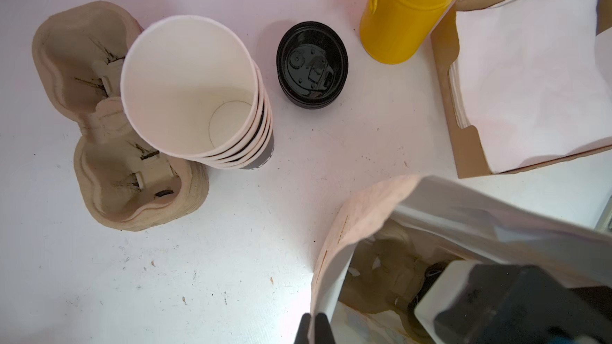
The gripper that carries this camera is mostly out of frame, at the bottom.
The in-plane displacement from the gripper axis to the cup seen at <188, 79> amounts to 0.104 metres left and 0.082 metres up.
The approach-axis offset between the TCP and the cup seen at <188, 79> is 0.156 metres.
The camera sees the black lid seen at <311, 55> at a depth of 0.307 metres.
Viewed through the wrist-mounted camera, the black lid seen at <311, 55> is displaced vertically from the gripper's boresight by 0.104 metres up.
